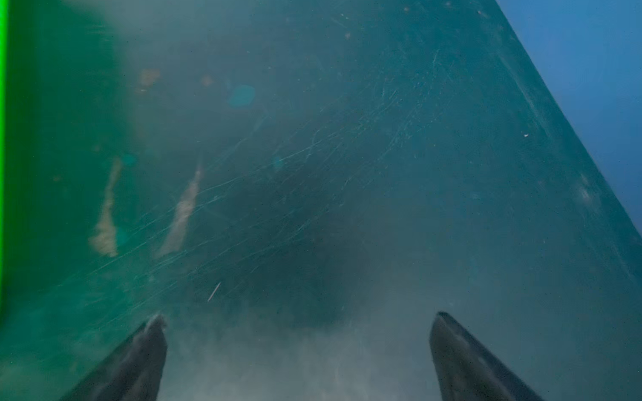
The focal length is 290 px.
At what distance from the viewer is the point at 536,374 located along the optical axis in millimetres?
190

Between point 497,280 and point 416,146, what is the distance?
0.094 m

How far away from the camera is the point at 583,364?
0.643 feet

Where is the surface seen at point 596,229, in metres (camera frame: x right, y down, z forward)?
(0.185, 0.017, 0.218)

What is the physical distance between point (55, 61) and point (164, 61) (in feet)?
0.251

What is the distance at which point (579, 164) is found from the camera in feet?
0.749

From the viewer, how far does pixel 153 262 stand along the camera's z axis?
16.5 cm

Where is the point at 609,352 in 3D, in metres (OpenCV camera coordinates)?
(0.171, 0.084, 0.200)

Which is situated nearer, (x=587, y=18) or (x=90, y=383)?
(x=90, y=383)

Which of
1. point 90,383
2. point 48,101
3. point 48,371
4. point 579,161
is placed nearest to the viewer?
point 90,383

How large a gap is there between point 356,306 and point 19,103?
25.4cm

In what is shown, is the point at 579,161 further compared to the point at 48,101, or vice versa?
the point at 579,161

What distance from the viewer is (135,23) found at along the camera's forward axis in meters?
0.193

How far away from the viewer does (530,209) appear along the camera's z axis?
0.701 feet

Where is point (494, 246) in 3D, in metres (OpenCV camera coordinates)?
(0.111, 0.027, 0.203)

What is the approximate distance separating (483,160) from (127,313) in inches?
9.78

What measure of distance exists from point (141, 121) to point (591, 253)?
312 millimetres

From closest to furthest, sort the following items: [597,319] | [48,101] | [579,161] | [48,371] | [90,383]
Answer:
[90,383] < [48,371] < [48,101] < [597,319] < [579,161]

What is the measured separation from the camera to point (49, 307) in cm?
15.1

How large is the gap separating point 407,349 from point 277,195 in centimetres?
11.4

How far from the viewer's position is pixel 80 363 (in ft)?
0.490

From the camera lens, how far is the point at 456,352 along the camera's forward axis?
9.0 centimetres

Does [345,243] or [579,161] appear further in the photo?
[579,161]
